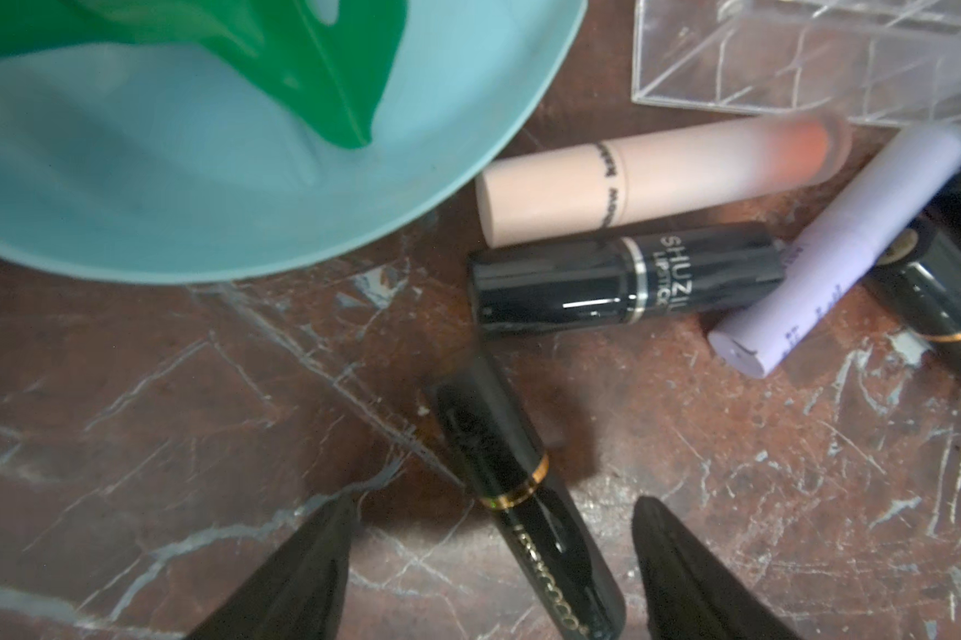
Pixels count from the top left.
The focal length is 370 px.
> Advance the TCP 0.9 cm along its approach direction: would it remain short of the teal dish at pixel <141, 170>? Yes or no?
yes
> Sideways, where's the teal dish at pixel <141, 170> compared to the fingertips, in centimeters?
Around 7 cm to the left.
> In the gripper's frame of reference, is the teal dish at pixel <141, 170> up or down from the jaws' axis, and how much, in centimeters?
Move 8 cm up.
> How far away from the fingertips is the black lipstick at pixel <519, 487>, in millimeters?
I estimate 16 mm.
